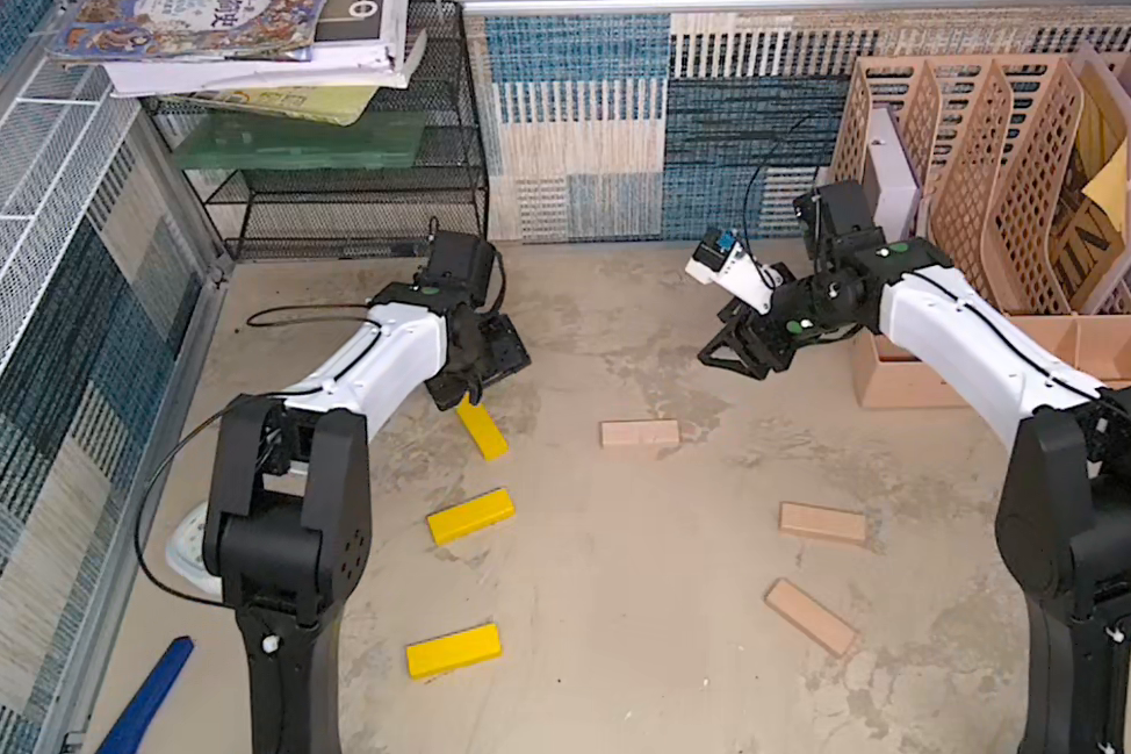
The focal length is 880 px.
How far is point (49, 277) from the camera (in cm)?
74.0
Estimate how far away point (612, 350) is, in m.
1.121
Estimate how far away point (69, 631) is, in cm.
92.9
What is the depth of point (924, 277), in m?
0.695
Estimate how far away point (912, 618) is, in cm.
90.3
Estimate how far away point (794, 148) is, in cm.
116.2
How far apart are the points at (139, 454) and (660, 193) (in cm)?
74.5
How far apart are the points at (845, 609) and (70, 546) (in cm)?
81.8
